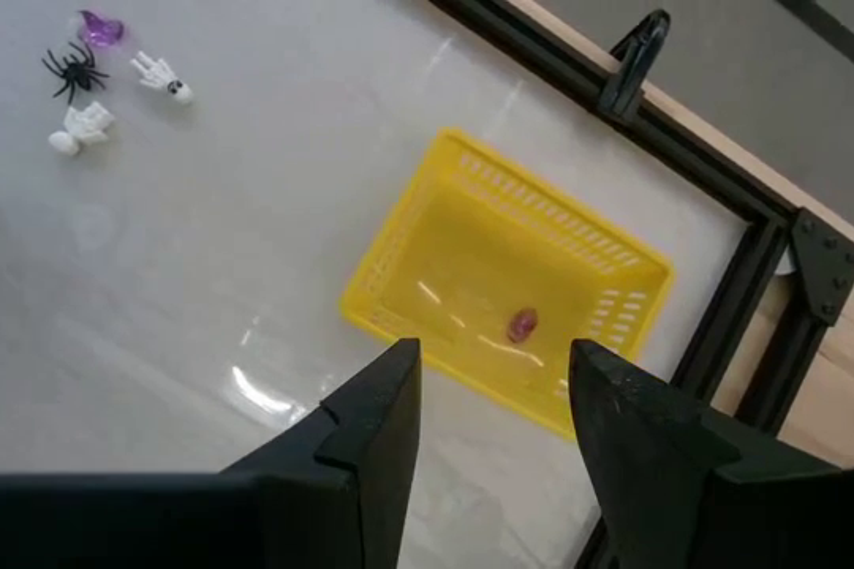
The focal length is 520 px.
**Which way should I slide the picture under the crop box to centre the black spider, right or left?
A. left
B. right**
B

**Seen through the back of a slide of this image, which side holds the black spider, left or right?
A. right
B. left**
A

